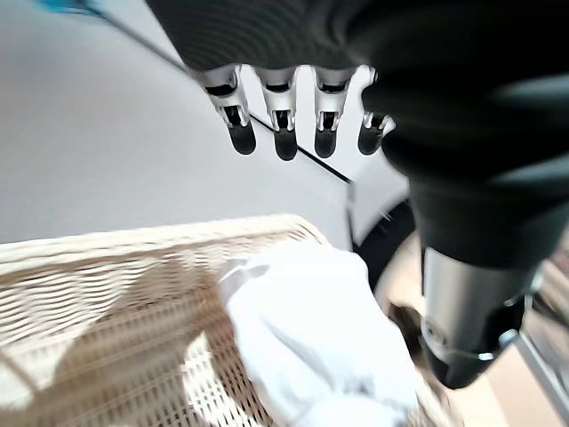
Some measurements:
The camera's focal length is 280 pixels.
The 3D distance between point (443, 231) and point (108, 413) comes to 249 millimetres.
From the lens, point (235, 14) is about 61 millimetres away.
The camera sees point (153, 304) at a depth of 253 millimetres.
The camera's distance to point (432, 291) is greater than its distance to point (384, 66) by 24 millimetres.
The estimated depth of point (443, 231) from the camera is 63 millimetres.
